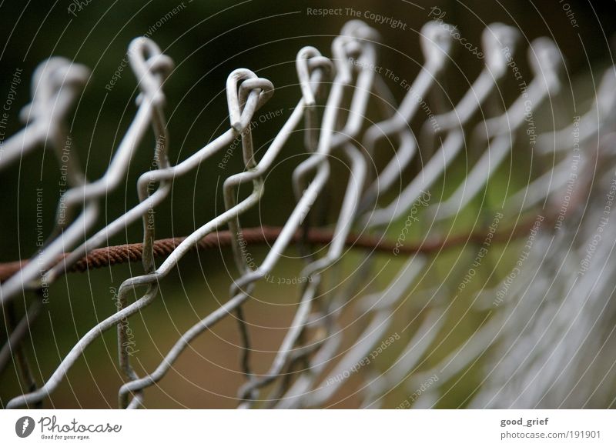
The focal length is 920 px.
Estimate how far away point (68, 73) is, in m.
0.282
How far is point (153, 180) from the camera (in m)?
0.296
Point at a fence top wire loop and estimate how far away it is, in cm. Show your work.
Location: (149, 68)
Opposite edges: (142, 37), (157, 105)
Size in pixels = √((157 - 142)² + (105 - 37)²) = 70 px
True size ≈ 2.4 cm
Distance = focal length × true size / size in pixels = 920 × 2.4 / 70 = 31.5 cm
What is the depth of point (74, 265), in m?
0.291
